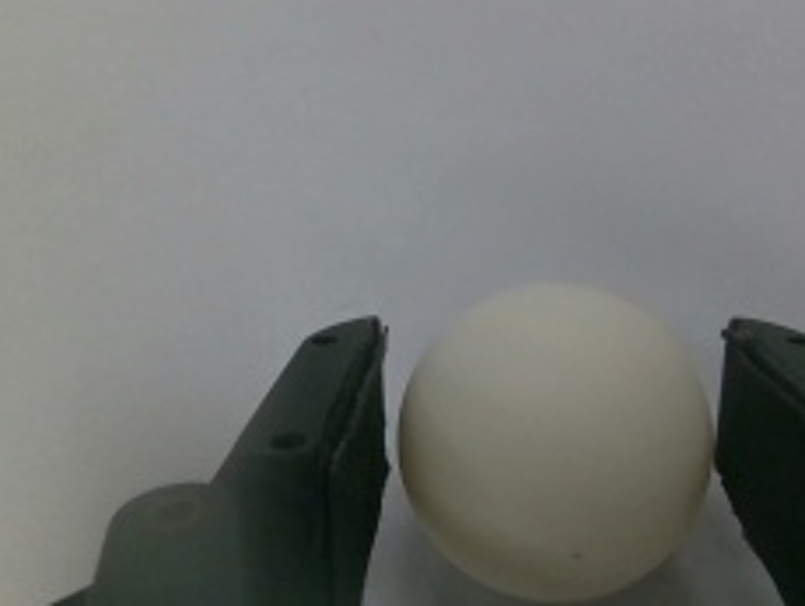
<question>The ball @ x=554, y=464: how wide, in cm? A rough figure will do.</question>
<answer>3</answer>
